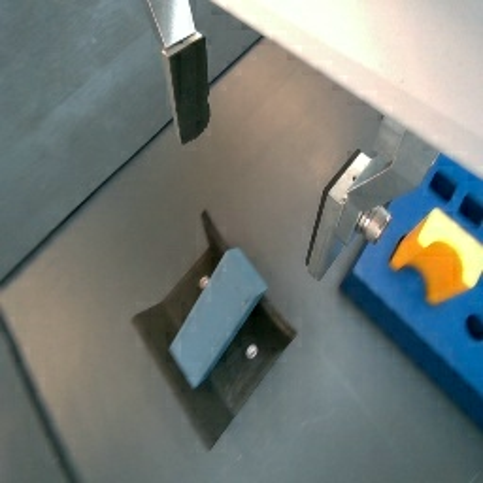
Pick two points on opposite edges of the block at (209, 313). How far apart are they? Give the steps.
True span ≈ 4.4 cm
Opposite edges: (195, 303), (237, 332)
Apparent span = √((237 − 195)² + (332 − 303)²) = 51 px
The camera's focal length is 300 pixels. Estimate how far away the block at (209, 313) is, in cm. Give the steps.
Depth = focal length × true span / apparent span = 300 × 4.4 / 51 = 25.9 cm
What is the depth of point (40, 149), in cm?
33.6
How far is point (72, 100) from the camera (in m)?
0.34
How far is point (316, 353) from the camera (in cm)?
31.3
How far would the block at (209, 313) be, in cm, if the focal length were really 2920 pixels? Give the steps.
Depth = focal length × true span / apparent span = 2920 × 4.4 / 51 = 251.9 cm
